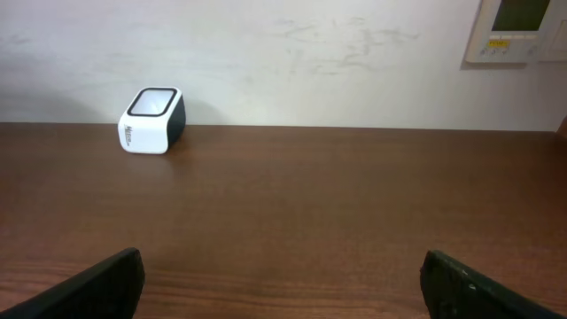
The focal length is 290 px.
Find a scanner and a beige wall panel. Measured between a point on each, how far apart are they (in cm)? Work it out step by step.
Scanner: at (151, 121), depth ≈ 49.4 cm
Beige wall panel: at (518, 31), depth ≈ 51.8 cm
Offset across the image ≈ 67.6 cm
Depth offset = 51.8 - 49.4 = 2.4 cm
Distance = √(offset across the image² + depth offset²) = √(67.6² + 2.4²) = 67.6 cm
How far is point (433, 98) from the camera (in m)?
0.591
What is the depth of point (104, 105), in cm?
62.8
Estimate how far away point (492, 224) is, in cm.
36.1
